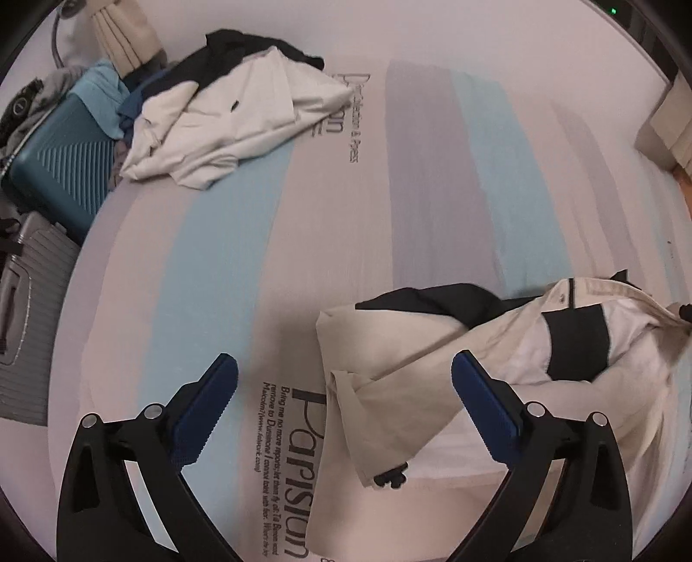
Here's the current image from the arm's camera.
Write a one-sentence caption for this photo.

Rumpled clothes lie on a bed as a robot gripper reaches in from above.

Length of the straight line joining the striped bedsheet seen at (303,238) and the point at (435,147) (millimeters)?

around 258 mm

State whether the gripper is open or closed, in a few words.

The gripper is open.

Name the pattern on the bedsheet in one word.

Striped

